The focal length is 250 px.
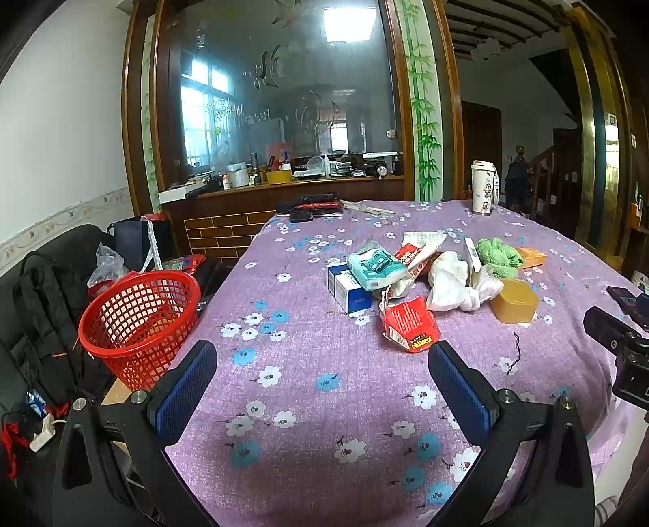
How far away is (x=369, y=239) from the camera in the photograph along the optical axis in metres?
0.532

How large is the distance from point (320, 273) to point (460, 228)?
0.421 meters

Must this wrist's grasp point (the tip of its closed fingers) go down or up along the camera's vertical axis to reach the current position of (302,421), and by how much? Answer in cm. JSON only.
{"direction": "down", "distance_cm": 8.6}

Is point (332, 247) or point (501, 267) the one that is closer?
point (501, 267)

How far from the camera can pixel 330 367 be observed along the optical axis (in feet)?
0.745

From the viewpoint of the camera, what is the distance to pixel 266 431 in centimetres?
16.2

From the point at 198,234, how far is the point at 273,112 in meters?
0.714

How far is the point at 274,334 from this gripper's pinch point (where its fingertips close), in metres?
0.161

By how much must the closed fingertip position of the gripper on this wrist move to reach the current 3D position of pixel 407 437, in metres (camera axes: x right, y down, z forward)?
(0.062, 0.089, 0.016)

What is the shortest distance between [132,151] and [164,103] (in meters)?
0.335

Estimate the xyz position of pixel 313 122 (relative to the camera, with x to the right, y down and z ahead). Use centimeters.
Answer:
(-4.7, -69.8, 103.3)

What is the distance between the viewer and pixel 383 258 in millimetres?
308

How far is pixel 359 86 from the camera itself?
933 millimetres

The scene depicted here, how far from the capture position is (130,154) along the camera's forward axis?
3.265 feet

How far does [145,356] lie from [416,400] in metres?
0.289

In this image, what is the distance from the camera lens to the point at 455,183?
99.7cm

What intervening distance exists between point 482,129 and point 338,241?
4871mm

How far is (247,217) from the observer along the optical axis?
1.064 m

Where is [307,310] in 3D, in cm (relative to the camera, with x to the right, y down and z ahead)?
(-2.1, 5.2, 31.8)

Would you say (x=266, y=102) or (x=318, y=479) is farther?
(x=266, y=102)

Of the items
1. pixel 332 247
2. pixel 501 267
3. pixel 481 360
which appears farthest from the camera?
pixel 332 247

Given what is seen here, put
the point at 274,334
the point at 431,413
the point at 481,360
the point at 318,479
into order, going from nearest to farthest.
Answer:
the point at 318,479 < the point at 431,413 < the point at 481,360 < the point at 274,334

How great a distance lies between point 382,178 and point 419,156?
313mm

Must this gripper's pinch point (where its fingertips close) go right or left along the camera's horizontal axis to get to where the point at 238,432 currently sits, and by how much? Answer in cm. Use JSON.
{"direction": "left", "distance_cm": 6.7}

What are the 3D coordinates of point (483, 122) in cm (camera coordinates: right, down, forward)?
(301.7, -278.1, 336.3)

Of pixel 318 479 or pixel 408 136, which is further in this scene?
pixel 408 136

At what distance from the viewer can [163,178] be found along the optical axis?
1.058 m
